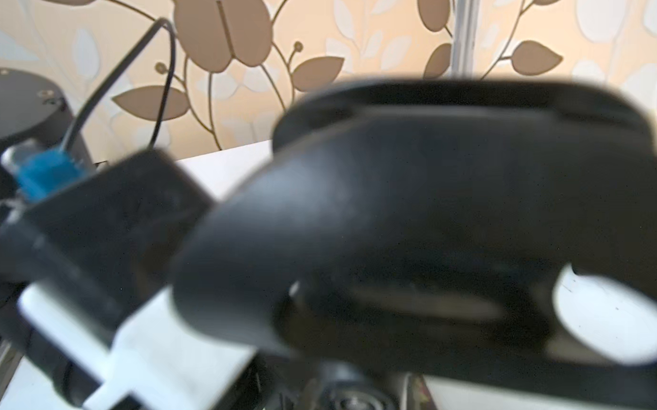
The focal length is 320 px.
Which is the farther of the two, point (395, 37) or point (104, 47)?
point (395, 37)

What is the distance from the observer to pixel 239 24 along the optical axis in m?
0.568

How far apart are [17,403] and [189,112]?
1.513ft

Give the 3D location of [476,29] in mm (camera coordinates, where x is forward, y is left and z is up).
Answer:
(641, -306, 335)

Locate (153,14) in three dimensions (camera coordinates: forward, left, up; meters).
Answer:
(0.534, 0.268, 0.275)

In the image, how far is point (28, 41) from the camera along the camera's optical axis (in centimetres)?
51.7

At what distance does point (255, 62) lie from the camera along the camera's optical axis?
600mm

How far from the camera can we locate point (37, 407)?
10.30 inches

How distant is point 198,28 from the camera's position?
0.557m

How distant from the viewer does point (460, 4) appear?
63.1 centimetres

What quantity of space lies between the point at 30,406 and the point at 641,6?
0.724 m

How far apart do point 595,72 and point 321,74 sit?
451 millimetres

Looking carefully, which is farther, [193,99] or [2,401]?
[193,99]

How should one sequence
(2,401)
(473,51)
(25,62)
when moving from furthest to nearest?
(473,51)
(25,62)
(2,401)

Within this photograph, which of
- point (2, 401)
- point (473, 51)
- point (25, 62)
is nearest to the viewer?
point (2, 401)

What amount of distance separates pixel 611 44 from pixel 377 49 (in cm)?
37.8

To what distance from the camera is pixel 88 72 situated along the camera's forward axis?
55.1cm

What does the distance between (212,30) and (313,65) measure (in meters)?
0.178

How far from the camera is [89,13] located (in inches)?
20.30

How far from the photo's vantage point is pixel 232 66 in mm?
595

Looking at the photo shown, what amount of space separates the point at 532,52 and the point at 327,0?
0.366m

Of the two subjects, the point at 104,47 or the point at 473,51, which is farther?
the point at 473,51

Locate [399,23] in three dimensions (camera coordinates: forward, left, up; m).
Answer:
(0.626, -0.142, 0.331)
